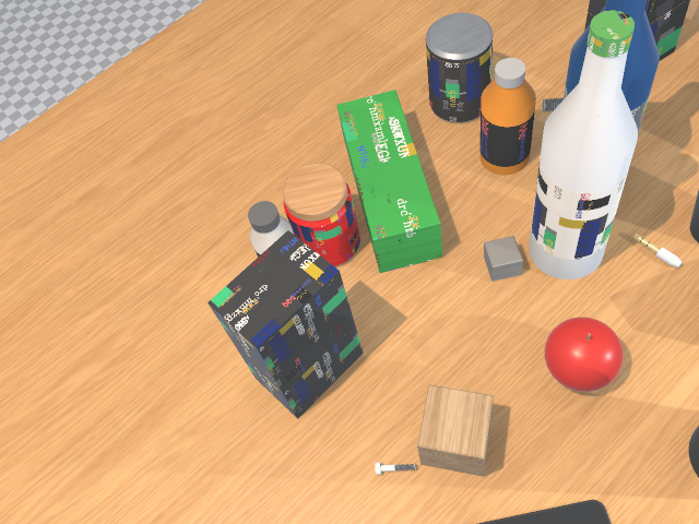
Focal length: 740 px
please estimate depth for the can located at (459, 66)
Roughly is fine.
That's 0.81m.
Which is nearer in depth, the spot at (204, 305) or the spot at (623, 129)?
The spot at (623, 129), I think.
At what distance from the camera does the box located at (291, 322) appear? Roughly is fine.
Depth: 0.60m.
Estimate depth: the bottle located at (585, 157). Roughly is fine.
About 0.61m.
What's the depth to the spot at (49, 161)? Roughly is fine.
The camera is 0.96m from the spot at (49, 161).
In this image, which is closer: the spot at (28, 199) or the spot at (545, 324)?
The nearer one is the spot at (545, 324).
